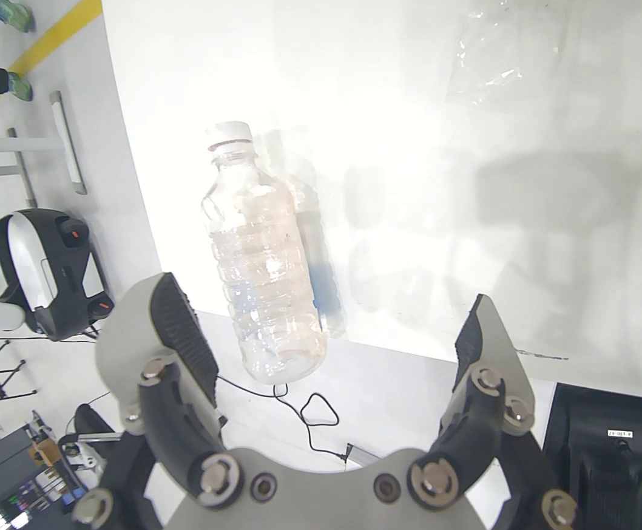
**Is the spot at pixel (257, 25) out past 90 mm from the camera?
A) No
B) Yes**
B

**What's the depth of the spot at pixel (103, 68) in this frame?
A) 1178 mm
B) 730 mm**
A

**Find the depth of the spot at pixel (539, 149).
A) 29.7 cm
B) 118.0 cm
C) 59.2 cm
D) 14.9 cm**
D

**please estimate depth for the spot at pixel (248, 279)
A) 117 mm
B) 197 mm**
B

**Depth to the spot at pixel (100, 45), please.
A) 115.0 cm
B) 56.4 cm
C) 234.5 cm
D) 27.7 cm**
A

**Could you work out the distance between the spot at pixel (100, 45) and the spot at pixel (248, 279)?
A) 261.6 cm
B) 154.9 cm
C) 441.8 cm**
B

